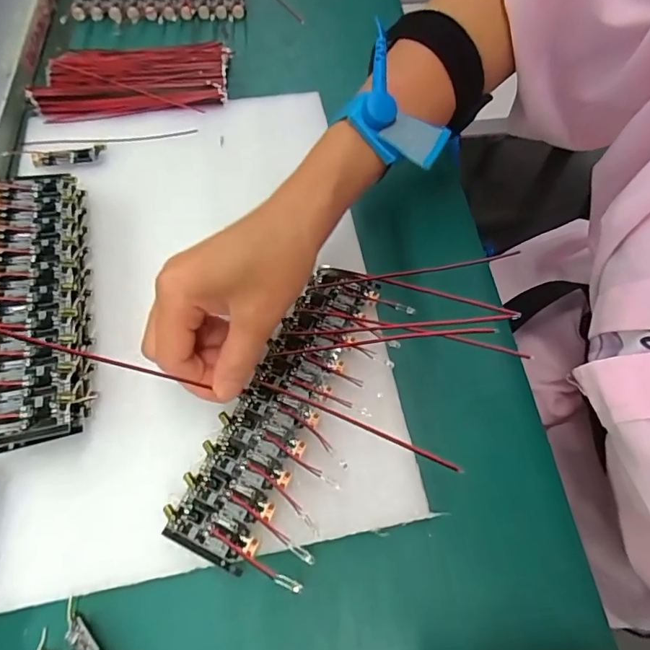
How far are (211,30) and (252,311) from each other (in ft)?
1.14

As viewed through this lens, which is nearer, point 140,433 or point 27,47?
point 140,433

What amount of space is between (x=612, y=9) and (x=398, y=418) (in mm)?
226

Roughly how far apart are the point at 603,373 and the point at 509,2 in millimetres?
187

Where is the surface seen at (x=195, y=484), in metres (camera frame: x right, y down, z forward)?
(-0.061, 0.075, 0.236)

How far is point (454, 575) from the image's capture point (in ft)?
0.76

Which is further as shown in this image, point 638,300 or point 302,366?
point 302,366

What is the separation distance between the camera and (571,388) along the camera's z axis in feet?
1.09

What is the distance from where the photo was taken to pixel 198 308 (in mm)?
211

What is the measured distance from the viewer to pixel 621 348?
0.738ft

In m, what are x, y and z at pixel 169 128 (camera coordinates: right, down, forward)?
(-0.115, -0.146, 0.345)

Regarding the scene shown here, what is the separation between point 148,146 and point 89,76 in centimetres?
8.4

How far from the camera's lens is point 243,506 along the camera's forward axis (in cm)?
23.1

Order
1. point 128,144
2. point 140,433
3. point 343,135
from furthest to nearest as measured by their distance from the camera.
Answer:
point 128,144, point 140,433, point 343,135

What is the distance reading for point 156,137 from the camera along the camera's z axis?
34.3 cm

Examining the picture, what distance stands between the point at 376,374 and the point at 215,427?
0.283 feet

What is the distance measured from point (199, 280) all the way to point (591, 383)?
0.19 meters

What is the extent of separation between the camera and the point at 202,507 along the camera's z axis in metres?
0.23

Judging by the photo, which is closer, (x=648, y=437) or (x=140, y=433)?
(x=648, y=437)

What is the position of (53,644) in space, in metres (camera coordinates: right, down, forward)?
(-0.116, 0.136, 0.221)

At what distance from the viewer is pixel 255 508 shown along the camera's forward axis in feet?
0.75

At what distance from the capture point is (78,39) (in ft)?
1.35

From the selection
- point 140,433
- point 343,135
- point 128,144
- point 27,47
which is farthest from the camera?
point 27,47
